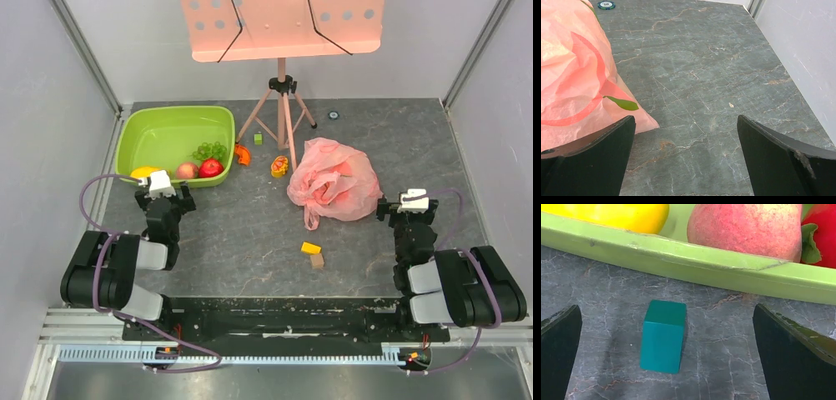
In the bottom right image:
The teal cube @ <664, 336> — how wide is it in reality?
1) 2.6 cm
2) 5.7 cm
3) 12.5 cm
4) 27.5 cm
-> 1
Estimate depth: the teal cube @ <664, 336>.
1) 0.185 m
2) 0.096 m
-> 1
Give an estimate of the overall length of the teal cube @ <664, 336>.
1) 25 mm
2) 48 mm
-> 2
